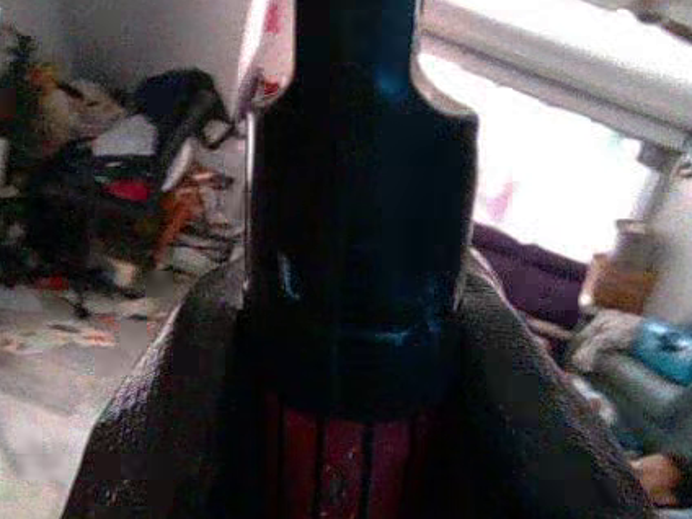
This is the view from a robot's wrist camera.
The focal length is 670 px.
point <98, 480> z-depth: 2 inches
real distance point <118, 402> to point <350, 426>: 1 inch
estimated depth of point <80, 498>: 2 inches
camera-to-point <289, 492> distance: 3 inches
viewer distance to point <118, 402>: 3 inches
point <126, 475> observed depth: 2 inches
